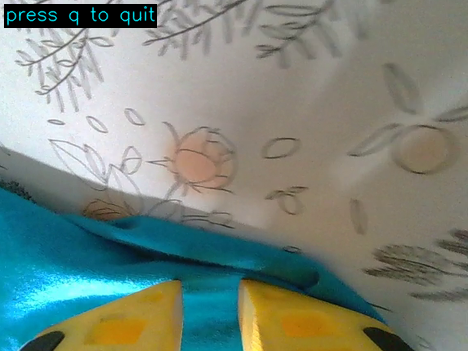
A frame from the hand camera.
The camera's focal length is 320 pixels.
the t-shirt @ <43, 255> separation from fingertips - 61 mm
